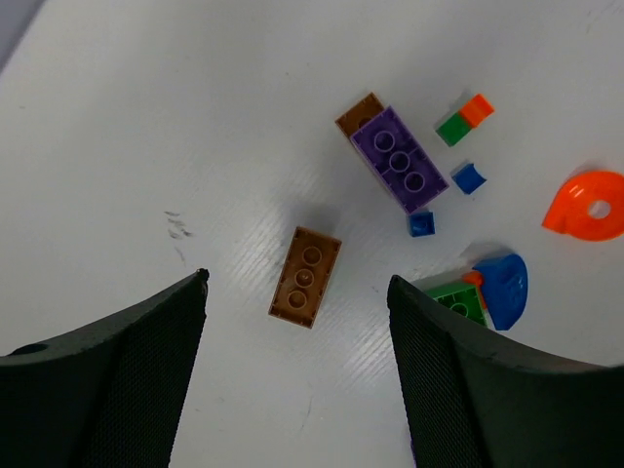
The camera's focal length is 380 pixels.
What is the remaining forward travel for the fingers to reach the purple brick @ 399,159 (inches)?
4.4 inches
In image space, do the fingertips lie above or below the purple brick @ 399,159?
below
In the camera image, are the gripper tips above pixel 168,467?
yes
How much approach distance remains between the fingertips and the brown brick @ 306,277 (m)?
0.062 metres
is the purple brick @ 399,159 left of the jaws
no
